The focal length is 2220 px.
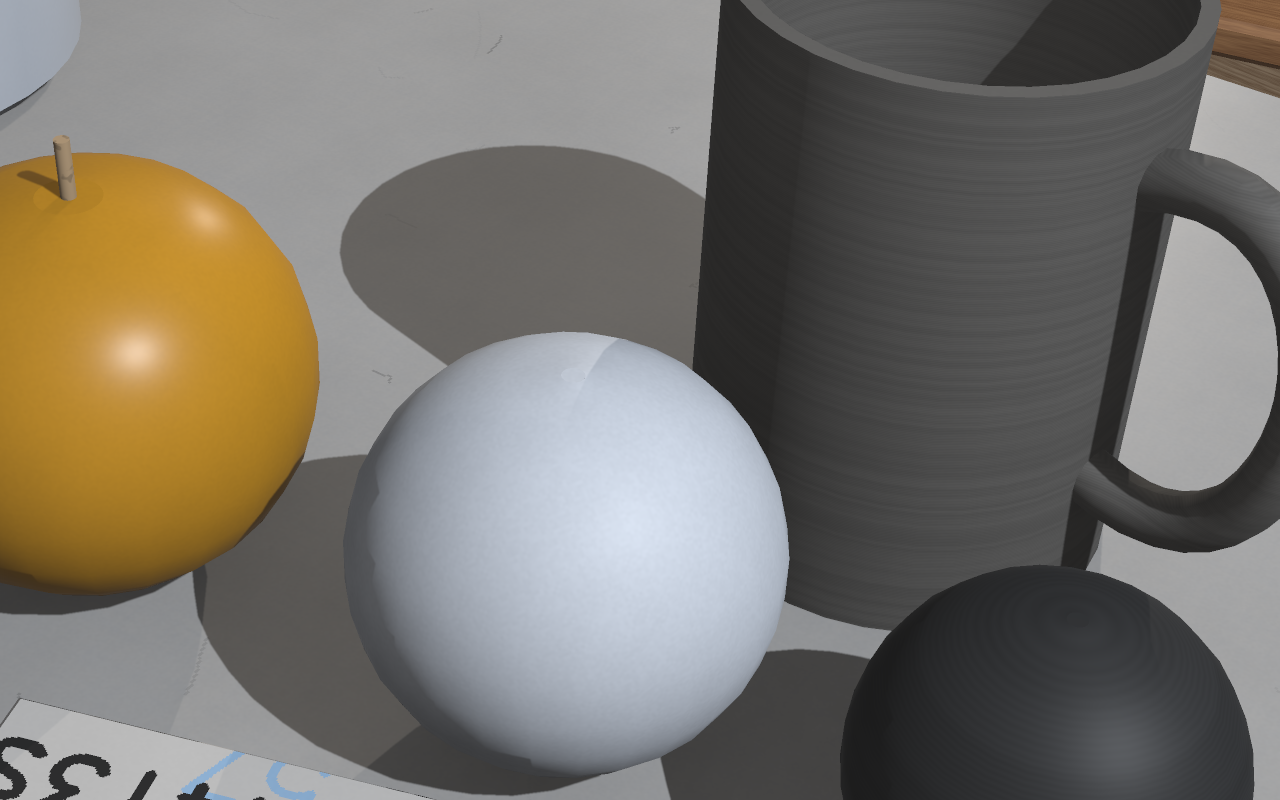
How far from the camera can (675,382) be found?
31.9 cm

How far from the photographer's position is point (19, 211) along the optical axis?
1.111ft

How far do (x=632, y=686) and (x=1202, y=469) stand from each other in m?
0.151

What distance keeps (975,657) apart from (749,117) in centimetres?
9.2

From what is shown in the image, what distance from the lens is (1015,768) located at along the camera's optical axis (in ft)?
0.929

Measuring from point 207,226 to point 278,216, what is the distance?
0.119 m

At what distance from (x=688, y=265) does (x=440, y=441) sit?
15.4 cm

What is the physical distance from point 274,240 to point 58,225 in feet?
0.399

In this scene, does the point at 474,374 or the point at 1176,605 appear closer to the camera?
the point at 474,374

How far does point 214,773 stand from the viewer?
0.993 ft

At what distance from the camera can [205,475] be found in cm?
33.9

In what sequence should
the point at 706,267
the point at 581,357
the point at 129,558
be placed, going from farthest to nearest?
the point at 706,267, the point at 129,558, the point at 581,357

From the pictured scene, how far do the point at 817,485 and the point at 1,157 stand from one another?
0.214 meters

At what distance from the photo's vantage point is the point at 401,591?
30.9cm

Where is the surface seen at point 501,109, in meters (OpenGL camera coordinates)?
(-0.031, 0.066, -0.503)

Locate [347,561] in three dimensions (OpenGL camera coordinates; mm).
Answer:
(-43, -24, -323)

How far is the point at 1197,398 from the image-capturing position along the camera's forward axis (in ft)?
1.405

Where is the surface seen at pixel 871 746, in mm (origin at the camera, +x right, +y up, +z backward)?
(31, -47, -298)

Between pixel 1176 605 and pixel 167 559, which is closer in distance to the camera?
pixel 167 559

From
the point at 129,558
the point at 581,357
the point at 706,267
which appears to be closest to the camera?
the point at 581,357

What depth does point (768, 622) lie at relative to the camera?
322 millimetres

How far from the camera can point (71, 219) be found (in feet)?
1.106

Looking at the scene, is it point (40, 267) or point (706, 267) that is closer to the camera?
point (40, 267)
